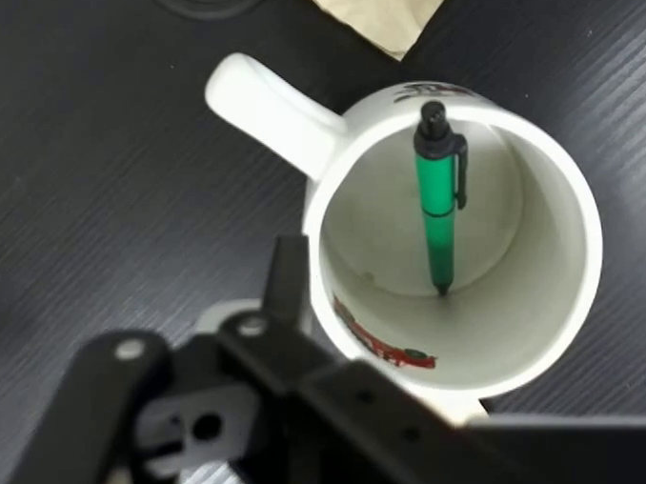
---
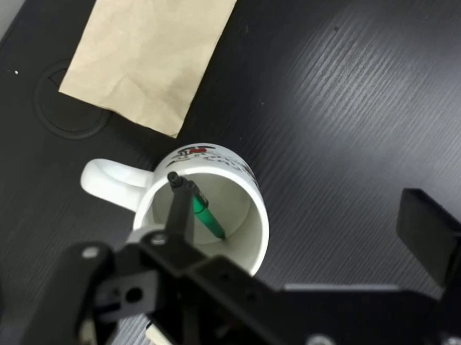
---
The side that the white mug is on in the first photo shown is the right.
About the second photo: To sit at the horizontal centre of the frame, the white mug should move right.
